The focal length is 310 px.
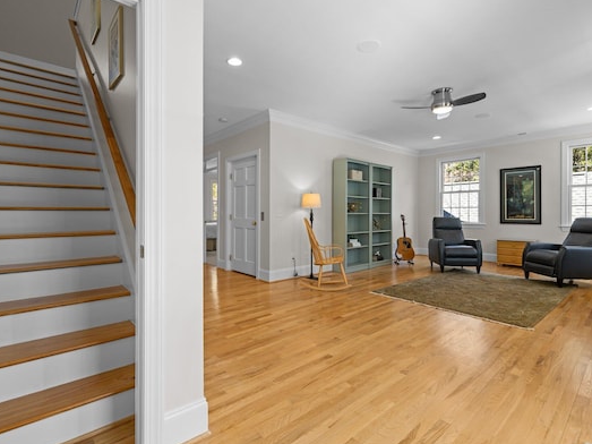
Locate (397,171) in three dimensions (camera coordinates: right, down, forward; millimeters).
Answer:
(2457, -1216, 7374)

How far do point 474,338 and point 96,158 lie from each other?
373 centimetres

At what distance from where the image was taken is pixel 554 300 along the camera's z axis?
370cm

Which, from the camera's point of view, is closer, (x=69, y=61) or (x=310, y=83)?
(x=310, y=83)

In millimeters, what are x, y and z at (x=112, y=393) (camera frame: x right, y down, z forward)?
(-894, 837, 1528)

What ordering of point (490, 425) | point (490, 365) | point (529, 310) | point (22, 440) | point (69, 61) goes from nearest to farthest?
point (22, 440)
point (490, 425)
point (490, 365)
point (529, 310)
point (69, 61)

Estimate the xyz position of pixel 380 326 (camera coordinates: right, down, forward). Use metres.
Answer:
(0.80, 0.99, 2.91)

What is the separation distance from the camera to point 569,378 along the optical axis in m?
1.99

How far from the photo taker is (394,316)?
319 centimetres

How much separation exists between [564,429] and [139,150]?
95.8 inches

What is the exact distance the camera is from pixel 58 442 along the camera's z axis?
1400 millimetres

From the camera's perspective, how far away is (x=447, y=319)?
3.08 m

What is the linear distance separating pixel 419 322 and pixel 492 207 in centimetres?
496

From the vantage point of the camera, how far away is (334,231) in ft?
18.9

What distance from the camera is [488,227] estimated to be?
266 inches

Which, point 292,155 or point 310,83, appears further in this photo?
point 292,155

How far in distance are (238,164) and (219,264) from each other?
6.53ft

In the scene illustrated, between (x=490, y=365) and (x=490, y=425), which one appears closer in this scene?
(x=490, y=425)

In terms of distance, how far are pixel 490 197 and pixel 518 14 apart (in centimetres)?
504

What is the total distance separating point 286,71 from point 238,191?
8.53 ft

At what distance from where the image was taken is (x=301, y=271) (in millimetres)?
5308

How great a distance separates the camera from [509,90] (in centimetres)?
400

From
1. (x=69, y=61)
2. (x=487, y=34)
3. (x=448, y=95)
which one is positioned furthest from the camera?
(x=69, y=61)
